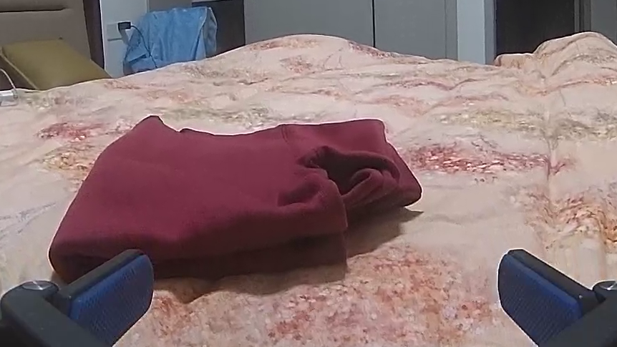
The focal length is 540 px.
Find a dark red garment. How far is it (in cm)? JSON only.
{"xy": [205, 205], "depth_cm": 31.8}
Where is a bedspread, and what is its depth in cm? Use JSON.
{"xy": [579, 157], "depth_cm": 52.5}
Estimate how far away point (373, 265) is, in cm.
31.6
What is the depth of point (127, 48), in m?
2.816
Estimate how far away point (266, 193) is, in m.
0.362
